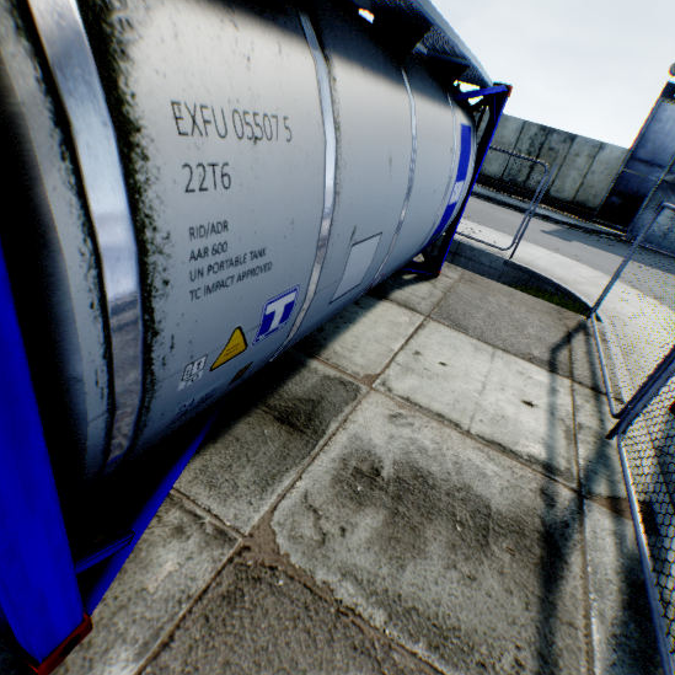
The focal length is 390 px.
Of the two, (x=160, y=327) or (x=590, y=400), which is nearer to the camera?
(x=160, y=327)

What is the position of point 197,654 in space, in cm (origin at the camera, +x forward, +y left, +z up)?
(188, 66, -151)

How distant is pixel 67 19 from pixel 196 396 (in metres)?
1.49

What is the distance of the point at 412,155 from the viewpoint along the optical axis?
3.35 meters

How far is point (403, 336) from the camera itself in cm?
498

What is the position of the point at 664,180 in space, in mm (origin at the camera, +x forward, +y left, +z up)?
(17556, -15052, 7234)

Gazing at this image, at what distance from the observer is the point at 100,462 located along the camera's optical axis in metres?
1.62

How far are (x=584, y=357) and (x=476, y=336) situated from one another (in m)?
1.77

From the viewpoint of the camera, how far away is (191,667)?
1838mm

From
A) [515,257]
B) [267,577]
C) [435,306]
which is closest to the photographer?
[267,577]

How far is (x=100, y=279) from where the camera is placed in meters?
1.19

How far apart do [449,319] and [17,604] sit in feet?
17.3

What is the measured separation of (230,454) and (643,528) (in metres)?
3.41

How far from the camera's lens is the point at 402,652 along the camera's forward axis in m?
2.06

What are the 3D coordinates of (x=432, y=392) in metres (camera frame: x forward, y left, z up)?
(4.09, -1.00, -0.58)

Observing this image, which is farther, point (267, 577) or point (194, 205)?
point (267, 577)

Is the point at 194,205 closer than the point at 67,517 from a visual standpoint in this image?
Yes

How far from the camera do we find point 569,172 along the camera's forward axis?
62.7 feet

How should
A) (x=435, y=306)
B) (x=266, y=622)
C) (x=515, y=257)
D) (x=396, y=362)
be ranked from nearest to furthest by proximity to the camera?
1. (x=266, y=622)
2. (x=396, y=362)
3. (x=435, y=306)
4. (x=515, y=257)

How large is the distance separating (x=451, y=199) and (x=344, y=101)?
11.6 ft

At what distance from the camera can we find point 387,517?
2.72 meters

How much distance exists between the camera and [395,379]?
4138 millimetres

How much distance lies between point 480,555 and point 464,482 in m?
0.60
